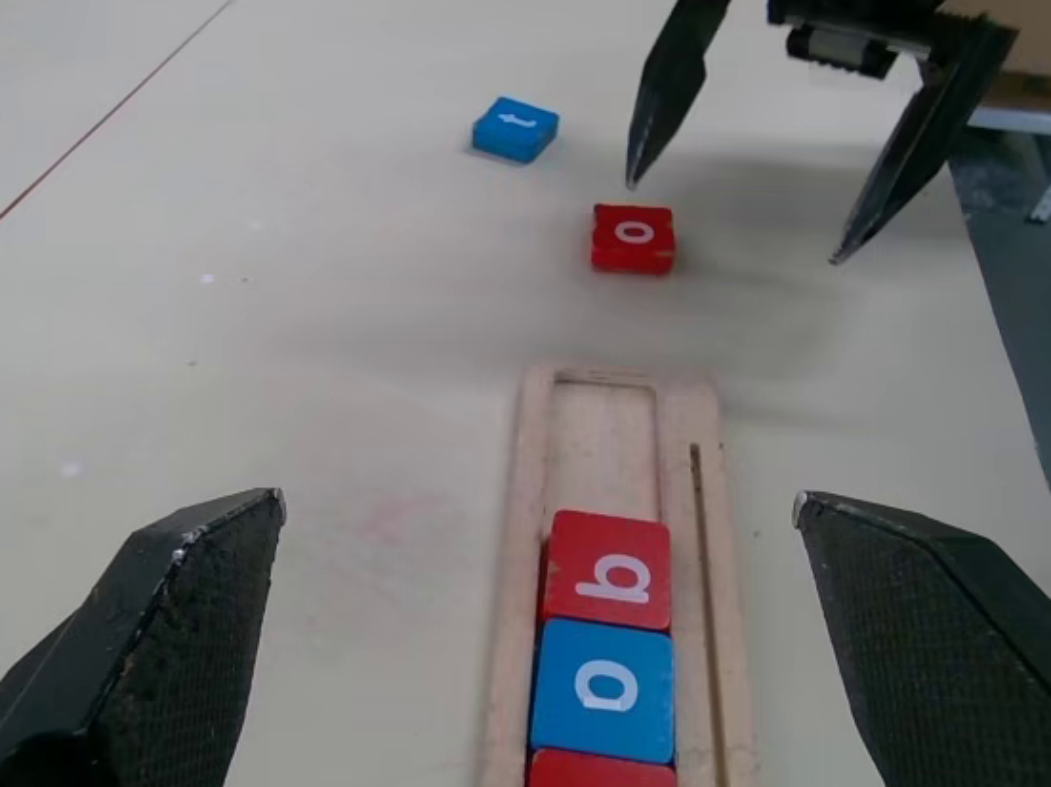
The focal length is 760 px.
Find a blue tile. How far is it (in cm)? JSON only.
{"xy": [517, 128], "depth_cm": 31.8}
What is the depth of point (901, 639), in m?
0.078
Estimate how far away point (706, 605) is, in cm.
18.8
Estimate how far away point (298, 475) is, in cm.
21.1
